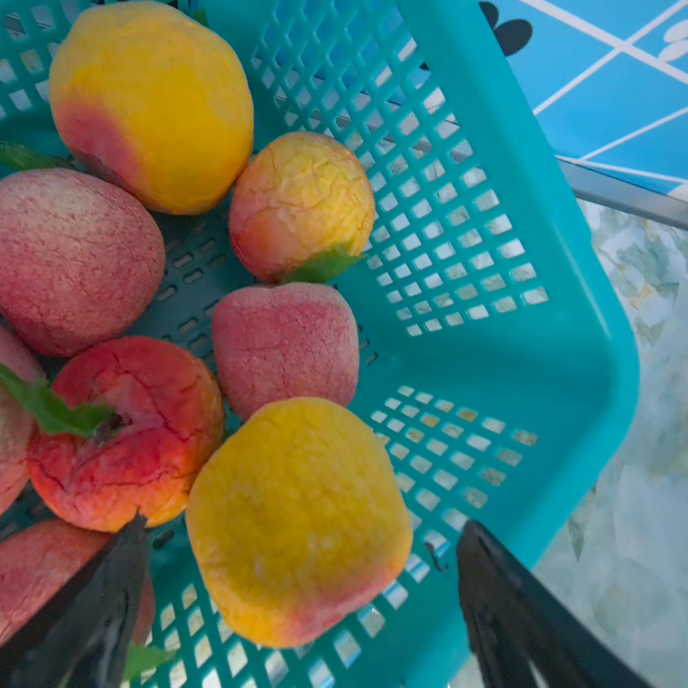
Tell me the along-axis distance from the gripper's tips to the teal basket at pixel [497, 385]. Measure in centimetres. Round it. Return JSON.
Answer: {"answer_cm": 8}
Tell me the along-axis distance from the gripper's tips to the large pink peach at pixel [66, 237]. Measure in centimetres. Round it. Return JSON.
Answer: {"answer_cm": 6}
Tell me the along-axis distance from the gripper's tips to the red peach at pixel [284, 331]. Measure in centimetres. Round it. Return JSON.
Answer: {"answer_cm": 7}
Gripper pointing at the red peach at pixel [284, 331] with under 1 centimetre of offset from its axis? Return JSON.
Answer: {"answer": false}
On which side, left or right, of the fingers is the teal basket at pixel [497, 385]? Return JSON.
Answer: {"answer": "right"}
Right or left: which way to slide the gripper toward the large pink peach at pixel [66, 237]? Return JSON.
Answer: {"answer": "left"}
